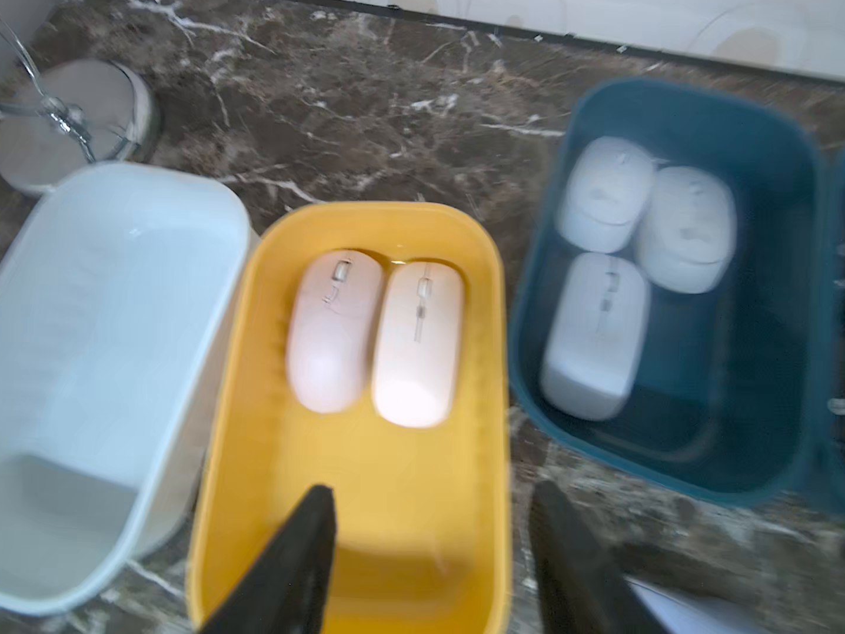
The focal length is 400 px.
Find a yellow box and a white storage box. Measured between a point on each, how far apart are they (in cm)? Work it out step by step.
Yellow box: at (421, 485), depth ≈ 27.0 cm
White storage box: at (40, 475), depth ≈ 28.6 cm
Offset across the image ≈ 27.5 cm
Depth offset = 28.6 - 27.0 = 1.6 cm
Distance = √(offset across the image² + depth offset²) = √(27.5² + 1.6²) = 27.5 cm
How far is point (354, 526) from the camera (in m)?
0.264
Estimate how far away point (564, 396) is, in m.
0.265
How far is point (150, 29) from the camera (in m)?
0.429
